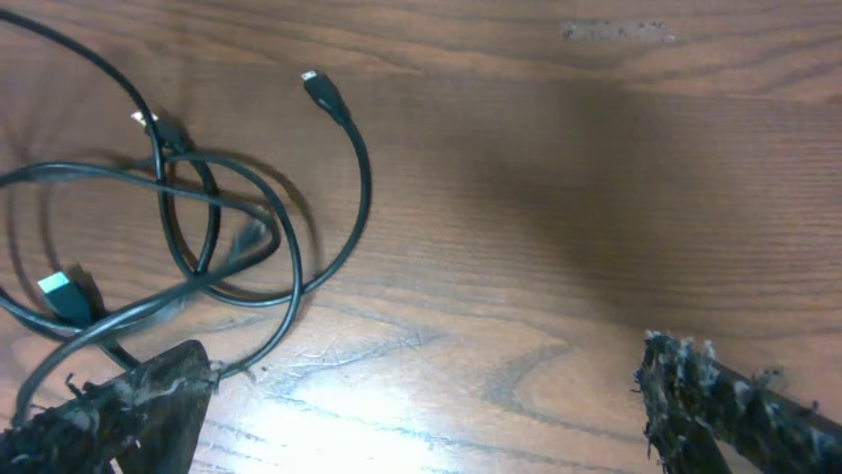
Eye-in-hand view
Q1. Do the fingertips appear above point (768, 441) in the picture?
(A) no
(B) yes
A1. B

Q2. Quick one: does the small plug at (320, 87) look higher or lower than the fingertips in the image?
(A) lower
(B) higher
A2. B

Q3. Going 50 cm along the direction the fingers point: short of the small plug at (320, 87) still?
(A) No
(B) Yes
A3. A

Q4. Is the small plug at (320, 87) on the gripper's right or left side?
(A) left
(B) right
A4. A

